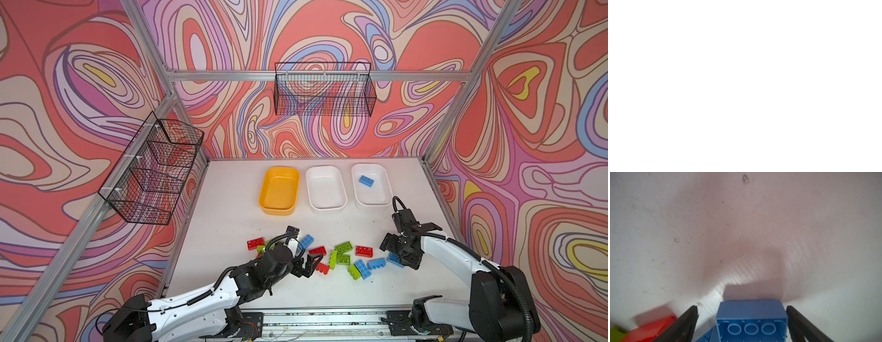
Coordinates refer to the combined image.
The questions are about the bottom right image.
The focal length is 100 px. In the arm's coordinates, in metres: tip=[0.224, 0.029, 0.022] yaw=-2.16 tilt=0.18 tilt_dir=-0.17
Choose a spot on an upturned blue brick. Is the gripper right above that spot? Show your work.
Upturned blue brick: at (751, 318)
Spot straight below the gripper: (739, 310)
Offset right in the picture ~ 0.011 m
Offset up in the picture ~ 0.002 m
Picture right, in the arm's axes = (cos(yaw), sin(yaw)) = (cos(-2.16), sin(-2.16)) = (-0.556, -0.831)
Picture up, in the arm's axes = (-sin(yaw), cos(yaw)) = (0.831, -0.556)
Move = offset right * picture right + offset up * picture up = 0.011 * (-0.556, -0.831) + 0.002 * (0.831, -0.556) = (-0.004, -0.010) m
New position = tip + move = (0.224, 0.029) + (-0.004, -0.010) = (0.220, 0.019) m
Length of the move = sqrt((-0.004)**2 + (-0.010)**2) = 0.011 m
Lined up (within 0.02 m)? 0.011 < 0.02, so yes
